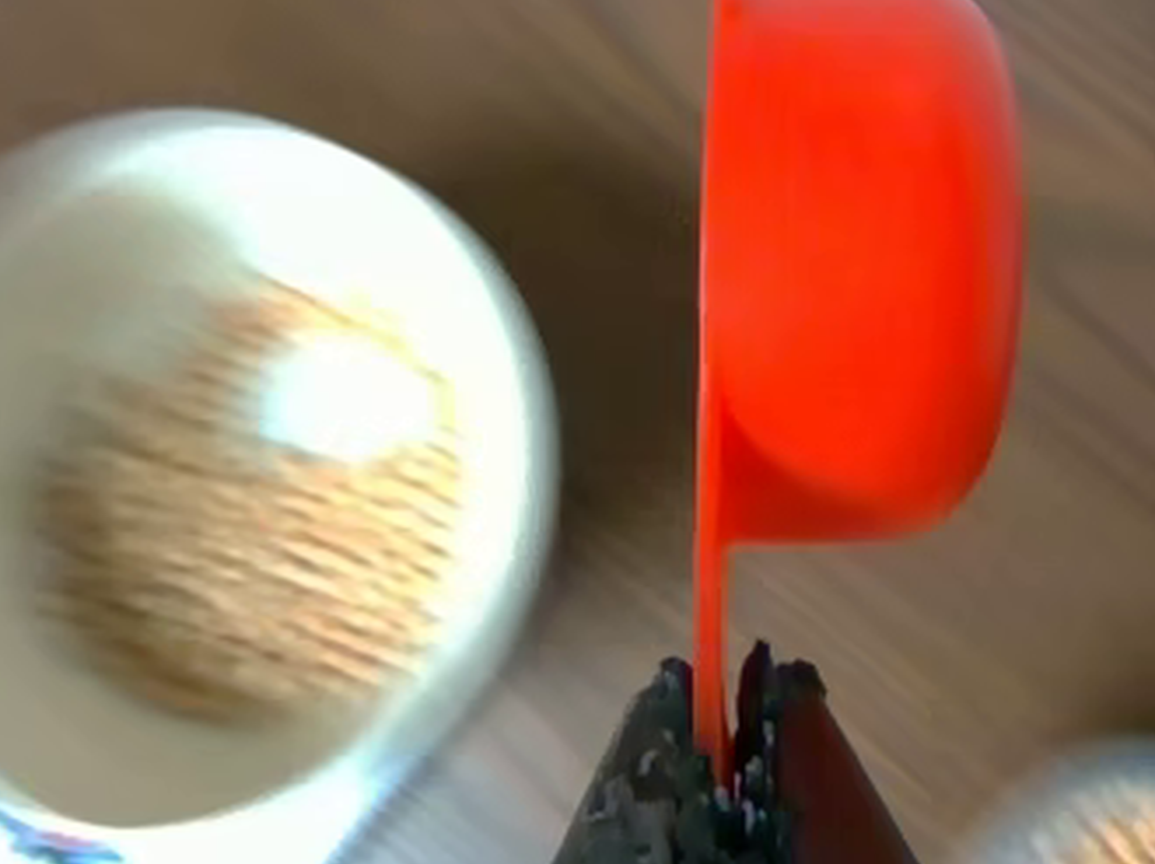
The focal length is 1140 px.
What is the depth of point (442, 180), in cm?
38.5
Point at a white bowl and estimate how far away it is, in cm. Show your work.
Position in the image: (43, 288)
Edge pixels: (180, 113), (180, 820)
Size in the image = 820 - 113 = 707 px
Physical size: about 17.4 cm
Depth = focal length * physical size / size in the image = 1140 * 17.4 / 707 = 28.1 cm
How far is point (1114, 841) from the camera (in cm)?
28.3
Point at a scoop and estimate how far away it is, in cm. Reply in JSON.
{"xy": [859, 180], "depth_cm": 9.7}
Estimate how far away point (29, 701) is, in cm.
29.1
